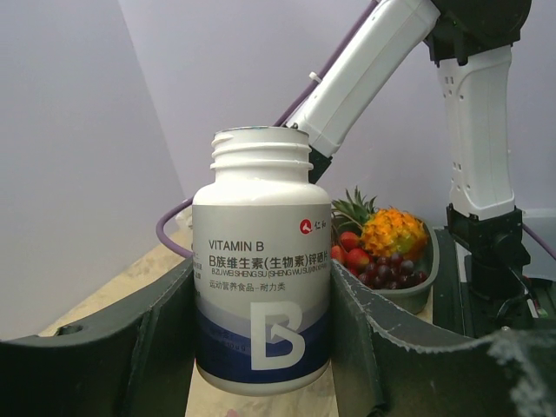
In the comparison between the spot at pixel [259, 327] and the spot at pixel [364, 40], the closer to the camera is the spot at pixel [259, 327].
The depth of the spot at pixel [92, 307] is 706 millimeters.
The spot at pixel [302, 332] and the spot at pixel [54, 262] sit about 751 millimeters from each other.
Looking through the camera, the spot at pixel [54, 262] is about 685 millimeters away.
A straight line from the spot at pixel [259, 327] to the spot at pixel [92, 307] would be 741 millimeters long.
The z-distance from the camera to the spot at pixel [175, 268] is 127 millimeters.
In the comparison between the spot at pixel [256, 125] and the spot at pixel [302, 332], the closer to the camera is the spot at pixel [302, 332].
